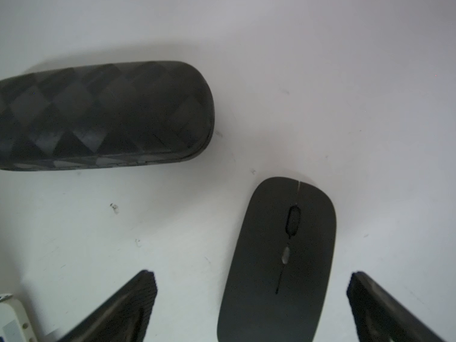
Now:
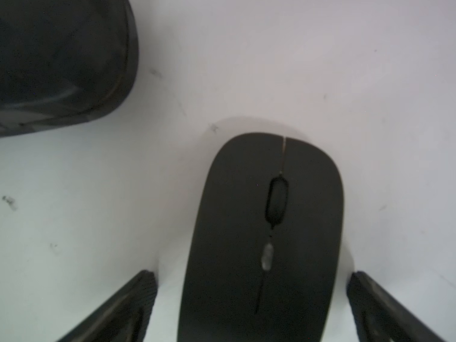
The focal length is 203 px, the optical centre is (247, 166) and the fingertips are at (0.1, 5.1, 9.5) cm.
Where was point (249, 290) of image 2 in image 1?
[272, 276]
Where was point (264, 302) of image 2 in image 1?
[281, 287]
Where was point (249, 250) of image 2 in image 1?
[273, 251]
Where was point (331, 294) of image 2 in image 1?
[326, 288]
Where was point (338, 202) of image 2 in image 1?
[333, 227]
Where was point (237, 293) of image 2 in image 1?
[263, 279]
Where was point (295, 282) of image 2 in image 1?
[302, 276]
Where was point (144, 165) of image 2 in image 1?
[205, 192]
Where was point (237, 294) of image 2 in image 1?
[263, 280]
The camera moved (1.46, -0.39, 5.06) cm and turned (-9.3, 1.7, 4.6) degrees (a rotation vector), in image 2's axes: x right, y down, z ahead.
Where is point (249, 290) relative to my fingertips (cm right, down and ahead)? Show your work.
Match in image 1: (272, 276)
Lens distortion: small
Corrected for the turn = (272, 276) rotated by (9.3, -1.7, -4.6) degrees = (271, 234)
Disparity in y = 234 − 290 = -56 px
Pixels from centre = 234 − 166 = 68 px
Depth = (focal length × move down − pixels from centre × move ahead) ÷ disparity = (203 × (-0.39) − 68 × 5.06) ÷ (-56) = (-79.17 − 344.08) ÷ (-56) = -423.25 ÷ (-56) = 7.6 cm
Right of the camera ≈ 0.1 cm
Down from the camera ≈ 4.3 cm
Offset = (right, down, depth) − fingertips = (0.1, 4.3, 7.6) − (0.1, 5.1, 9.5) = (0.0, -0.8, -1.9) cm
If I closed now, would that point be between the fingertips? maybe
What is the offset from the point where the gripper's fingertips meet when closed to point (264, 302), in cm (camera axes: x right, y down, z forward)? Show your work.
Match in image 1: (281, 287)
Lens distortion: small
Corrected for the turn = (281, 287) rotated by (9.3, -1.7, -4.6) degrees = (280, 243)
Disparity in y = 243 − 302 = -59 px
Pixels from centre = 243 − 166 = 77 px
Depth = (focal length × move down − pixels from centre × move ahead) ÷ disparity = (203 × (-0.39) − 77 × 5.06) ÷ (-59) = (-79.17 − 389.62) ÷ (-59) = -468.79 ÷ (-59) = 7.9 cm
Right of the camera ≈ 0.6 cm
Down from the camera ≈ 5.0 cm
Offset = (right, down, depth) − fingertips = (0.6, 5.0, 7.9) − (0.1, 5.1, 9.5) = (0.5, -0.1, -1.6) cm
If I closed now, would that point be between the fingertips? yes
